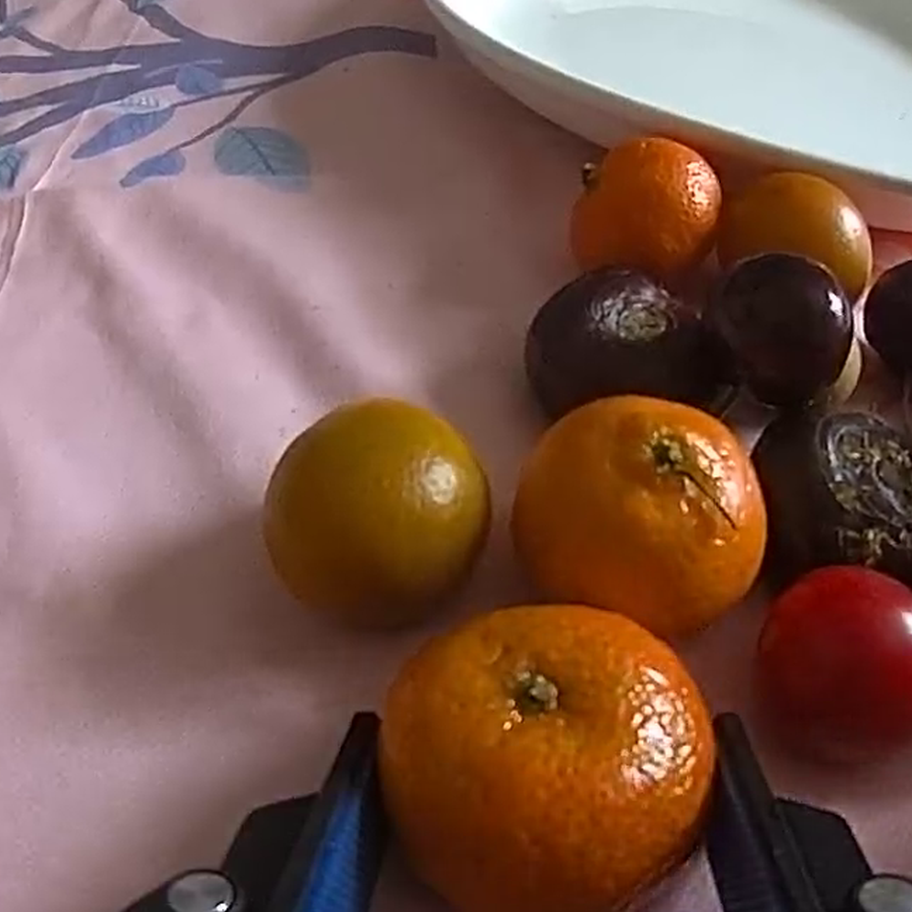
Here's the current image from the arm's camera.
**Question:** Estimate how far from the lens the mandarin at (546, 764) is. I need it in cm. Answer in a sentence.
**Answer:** The range from the camera to the mandarin at (546, 764) is 9.6 centimetres.

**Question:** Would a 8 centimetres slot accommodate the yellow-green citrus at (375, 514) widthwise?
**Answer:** Yes.

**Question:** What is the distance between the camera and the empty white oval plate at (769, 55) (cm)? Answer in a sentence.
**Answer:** The empty white oval plate at (769, 55) is at a depth of 29.0 centimetres.

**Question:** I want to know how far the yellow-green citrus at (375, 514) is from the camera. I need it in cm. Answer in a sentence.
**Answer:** In camera coordinates, the yellow-green citrus at (375, 514) has a depth of 12.3 centimetres.

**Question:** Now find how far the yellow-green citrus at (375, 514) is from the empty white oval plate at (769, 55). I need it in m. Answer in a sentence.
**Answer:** From the empty white oval plate at (769, 55) to the yellow-green citrus at (375, 514) it is 0.266 metres.

